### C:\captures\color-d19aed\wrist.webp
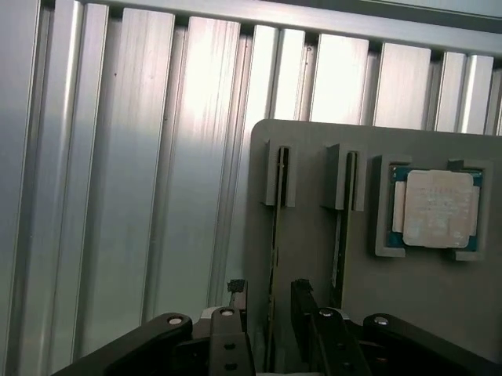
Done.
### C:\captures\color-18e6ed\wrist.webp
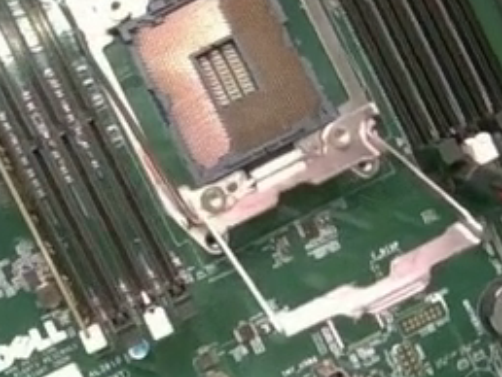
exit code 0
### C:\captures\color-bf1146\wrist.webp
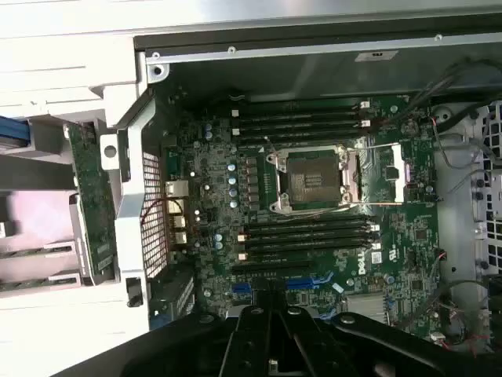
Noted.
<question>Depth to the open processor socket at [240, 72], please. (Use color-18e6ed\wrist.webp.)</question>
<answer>26.2 cm</answer>
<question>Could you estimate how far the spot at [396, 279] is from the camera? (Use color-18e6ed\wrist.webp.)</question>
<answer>21.1 cm</answer>
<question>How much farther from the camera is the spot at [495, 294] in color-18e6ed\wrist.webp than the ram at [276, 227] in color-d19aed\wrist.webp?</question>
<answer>10.3 cm</answer>
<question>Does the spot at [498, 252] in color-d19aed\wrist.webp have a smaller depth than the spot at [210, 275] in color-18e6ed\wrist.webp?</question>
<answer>yes</answer>
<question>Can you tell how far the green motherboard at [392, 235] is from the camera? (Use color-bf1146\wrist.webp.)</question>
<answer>35.7 cm</answer>
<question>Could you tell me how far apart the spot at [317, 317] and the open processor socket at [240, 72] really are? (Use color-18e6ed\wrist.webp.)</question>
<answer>9.4 cm</answer>
